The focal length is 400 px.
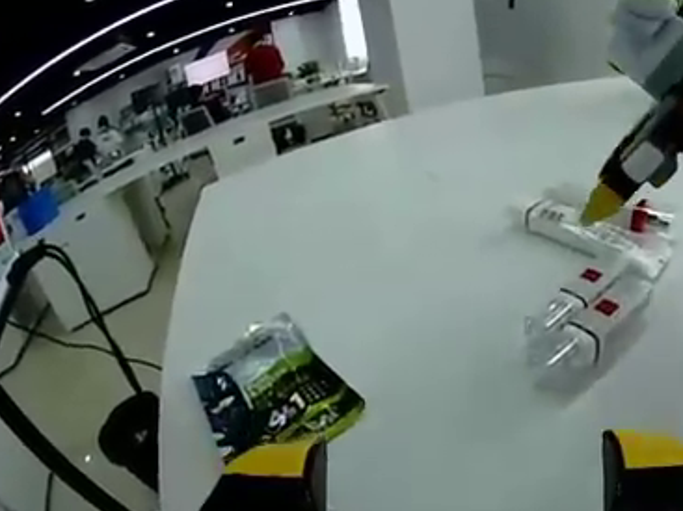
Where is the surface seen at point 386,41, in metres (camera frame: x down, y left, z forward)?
(-1.582, -0.238, 2.613)

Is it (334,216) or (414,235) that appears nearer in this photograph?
(414,235)

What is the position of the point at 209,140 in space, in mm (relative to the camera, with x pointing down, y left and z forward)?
(-725, 899, 2402)

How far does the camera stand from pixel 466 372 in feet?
0.866

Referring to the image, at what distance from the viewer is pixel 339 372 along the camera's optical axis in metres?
0.308

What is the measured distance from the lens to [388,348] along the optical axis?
314 mm

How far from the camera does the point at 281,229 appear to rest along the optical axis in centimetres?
60.9

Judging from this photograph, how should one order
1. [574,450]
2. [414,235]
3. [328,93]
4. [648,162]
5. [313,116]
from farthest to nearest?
[313,116] > [328,93] > [414,235] > [648,162] > [574,450]

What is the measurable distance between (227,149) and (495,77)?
8.394 ft

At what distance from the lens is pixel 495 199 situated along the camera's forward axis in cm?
48.9

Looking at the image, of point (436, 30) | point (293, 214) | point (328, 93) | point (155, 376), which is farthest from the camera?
point (328, 93)

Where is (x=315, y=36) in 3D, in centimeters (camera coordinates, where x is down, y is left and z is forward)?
(-327.2, 60.0, 533.4)

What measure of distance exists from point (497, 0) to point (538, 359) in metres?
3.687

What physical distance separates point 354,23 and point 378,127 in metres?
4.768

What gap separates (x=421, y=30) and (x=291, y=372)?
2783mm

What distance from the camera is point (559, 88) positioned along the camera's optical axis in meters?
1.140

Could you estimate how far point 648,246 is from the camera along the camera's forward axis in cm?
29.1

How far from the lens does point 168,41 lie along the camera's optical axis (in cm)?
513.5

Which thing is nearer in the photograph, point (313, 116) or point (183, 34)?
point (313, 116)

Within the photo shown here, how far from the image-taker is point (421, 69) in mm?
2587

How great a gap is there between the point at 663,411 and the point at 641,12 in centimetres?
26.5

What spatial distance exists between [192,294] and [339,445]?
345 mm

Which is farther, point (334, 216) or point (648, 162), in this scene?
point (334, 216)
